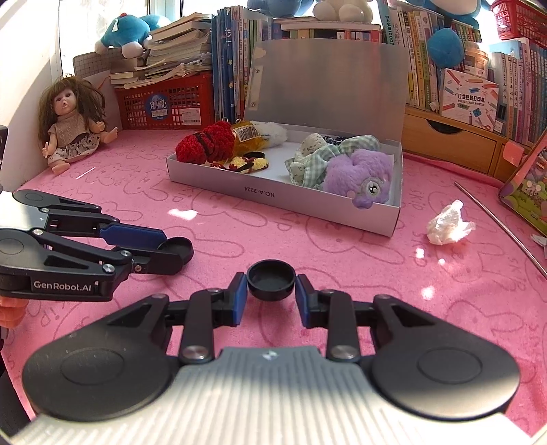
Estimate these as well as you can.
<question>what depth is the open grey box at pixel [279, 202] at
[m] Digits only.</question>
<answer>0.272</answer>
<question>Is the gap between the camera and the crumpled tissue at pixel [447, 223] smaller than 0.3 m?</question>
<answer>yes</answer>
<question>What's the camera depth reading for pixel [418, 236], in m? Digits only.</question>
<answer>0.235</answer>
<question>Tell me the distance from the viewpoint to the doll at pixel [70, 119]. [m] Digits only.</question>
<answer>0.451</answer>
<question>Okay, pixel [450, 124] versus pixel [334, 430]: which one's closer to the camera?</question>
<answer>pixel [334, 430]</answer>
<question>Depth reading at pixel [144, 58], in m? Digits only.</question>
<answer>0.522</answer>
